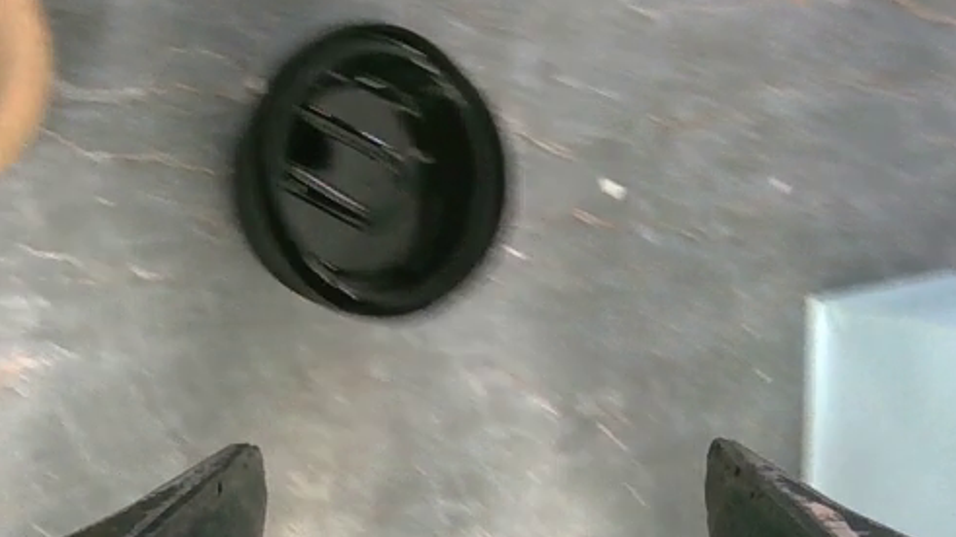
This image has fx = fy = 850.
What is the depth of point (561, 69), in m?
0.353
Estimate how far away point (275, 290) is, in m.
0.322
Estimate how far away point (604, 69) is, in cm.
36.2
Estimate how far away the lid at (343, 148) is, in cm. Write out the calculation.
Real span ≈ 9.3 cm
Endpoints: (272, 77), (470, 275)
Span in pixels = √((470 - 272)² + (275 - 77)²) = 280 px
Depth = focal length × real span / span in pixels = 850 × 9.3 / 280 = 28.2 cm
